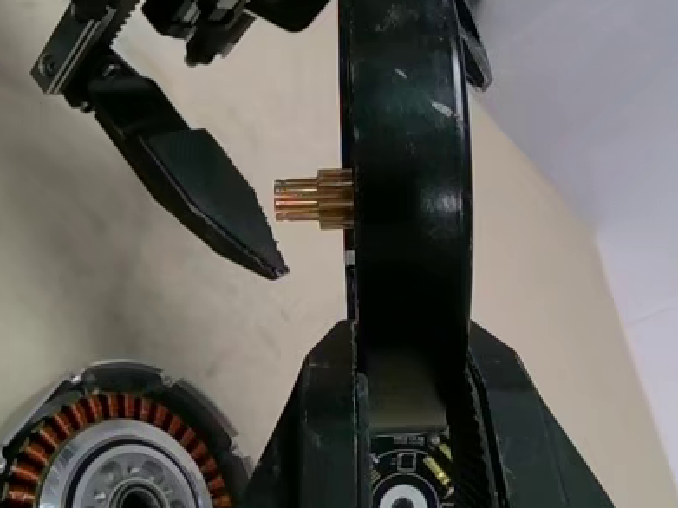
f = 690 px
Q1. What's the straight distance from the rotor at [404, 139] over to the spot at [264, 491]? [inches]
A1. 1.7

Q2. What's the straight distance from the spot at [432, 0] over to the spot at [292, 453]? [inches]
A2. 2.3

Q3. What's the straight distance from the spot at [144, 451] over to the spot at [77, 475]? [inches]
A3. 0.9

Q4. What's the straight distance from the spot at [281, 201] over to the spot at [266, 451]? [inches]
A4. 1.6

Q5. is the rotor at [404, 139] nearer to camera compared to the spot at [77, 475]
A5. Yes

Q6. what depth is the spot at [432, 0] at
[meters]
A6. 0.086

